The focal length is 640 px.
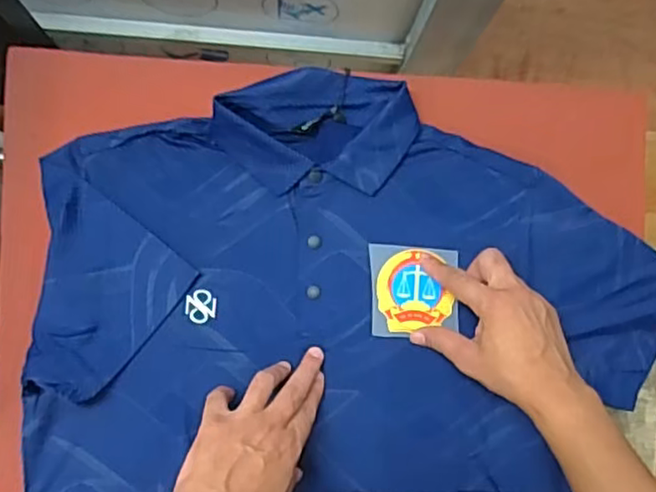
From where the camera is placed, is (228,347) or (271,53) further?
(271,53)

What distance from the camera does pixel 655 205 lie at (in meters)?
1.479

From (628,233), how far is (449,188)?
0.182 metres

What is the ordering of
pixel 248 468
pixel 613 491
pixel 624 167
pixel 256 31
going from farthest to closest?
1. pixel 256 31
2. pixel 624 167
3. pixel 248 468
4. pixel 613 491

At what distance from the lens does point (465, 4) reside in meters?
1.037

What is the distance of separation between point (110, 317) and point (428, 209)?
30.8cm

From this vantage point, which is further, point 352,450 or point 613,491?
point 352,450

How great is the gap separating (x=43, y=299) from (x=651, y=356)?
0.566 meters

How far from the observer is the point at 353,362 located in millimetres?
587

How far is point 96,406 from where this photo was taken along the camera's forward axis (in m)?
0.573

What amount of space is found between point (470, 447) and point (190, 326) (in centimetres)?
28.3

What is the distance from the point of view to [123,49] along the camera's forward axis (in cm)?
136.0

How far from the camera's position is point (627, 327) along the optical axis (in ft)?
1.986

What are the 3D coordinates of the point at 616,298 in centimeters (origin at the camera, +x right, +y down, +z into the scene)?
(28.1, 5.1, 61.2)

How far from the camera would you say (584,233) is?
2.044ft

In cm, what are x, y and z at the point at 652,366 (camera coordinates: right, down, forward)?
(31.8, 11.8, 60.6)

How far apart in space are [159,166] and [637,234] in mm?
459

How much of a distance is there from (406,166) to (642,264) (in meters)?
0.251

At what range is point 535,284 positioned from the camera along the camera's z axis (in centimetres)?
60.6

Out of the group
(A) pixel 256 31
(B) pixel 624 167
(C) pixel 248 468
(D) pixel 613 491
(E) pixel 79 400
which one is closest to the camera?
(D) pixel 613 491

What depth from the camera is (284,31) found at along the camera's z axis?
49.43 inches

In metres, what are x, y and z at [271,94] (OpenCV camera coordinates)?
(-0.049, -0.133, 0.595)

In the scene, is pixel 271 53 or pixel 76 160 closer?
pixel 76 160
